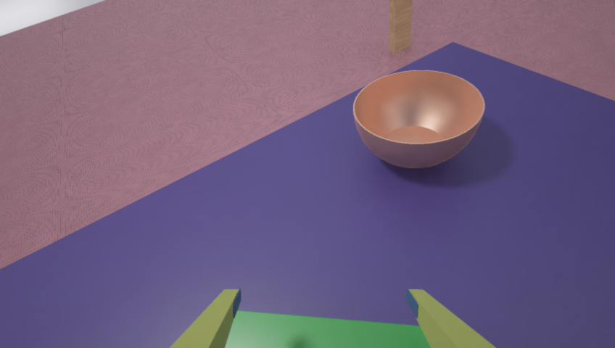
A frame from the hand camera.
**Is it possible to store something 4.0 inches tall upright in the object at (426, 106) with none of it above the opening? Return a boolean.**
false

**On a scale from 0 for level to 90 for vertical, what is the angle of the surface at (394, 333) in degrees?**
0 degrees

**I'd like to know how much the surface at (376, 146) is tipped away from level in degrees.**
81 degrees

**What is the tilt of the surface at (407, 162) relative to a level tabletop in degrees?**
68 degrees

